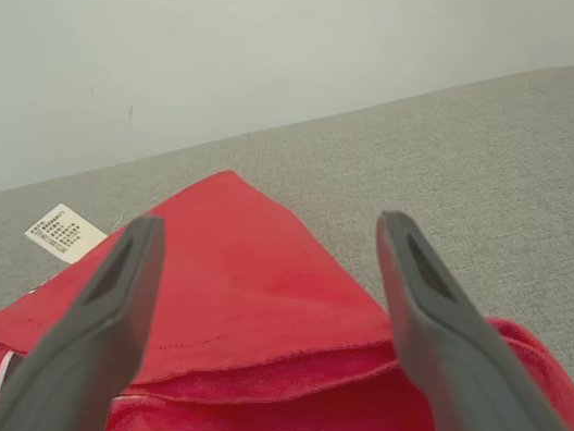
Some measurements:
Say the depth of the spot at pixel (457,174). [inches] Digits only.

13.2

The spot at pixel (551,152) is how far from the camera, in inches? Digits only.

13.4

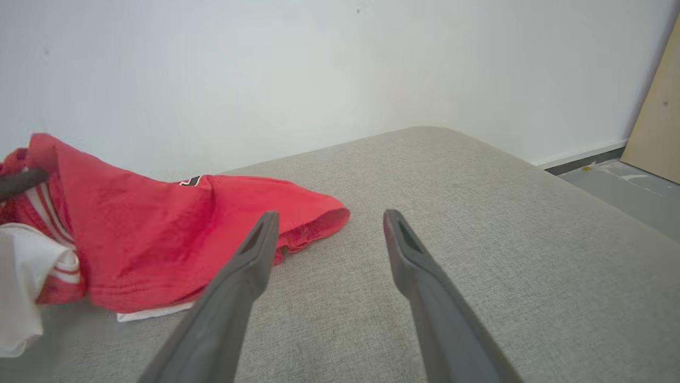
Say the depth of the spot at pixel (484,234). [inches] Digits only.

9.0

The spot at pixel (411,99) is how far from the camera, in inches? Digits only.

24.4

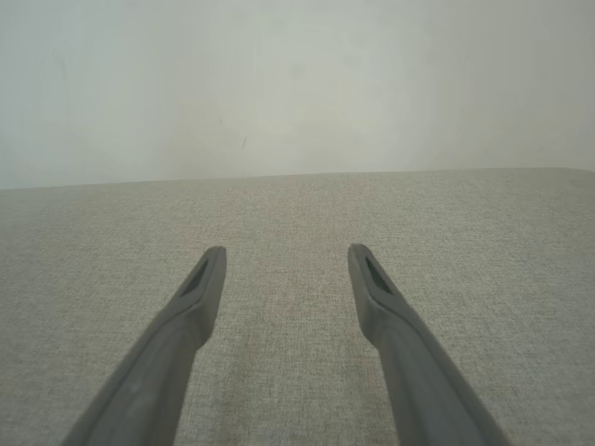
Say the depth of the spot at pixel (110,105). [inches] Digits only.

19.7

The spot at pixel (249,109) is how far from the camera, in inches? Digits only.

19.3

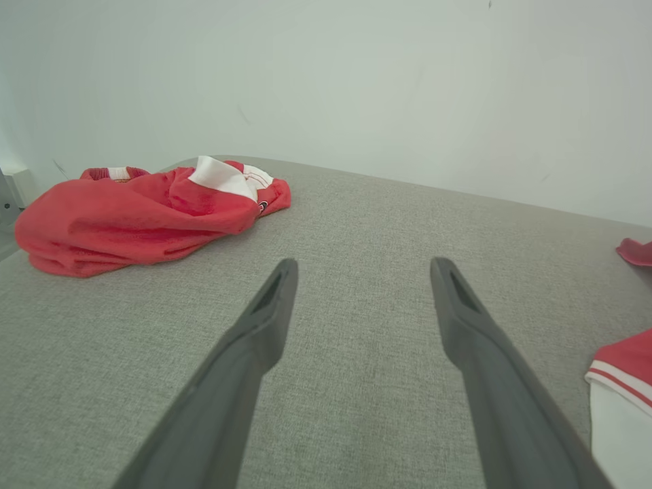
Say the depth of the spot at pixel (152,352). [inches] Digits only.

8.5

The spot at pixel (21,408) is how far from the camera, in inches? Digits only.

7.3

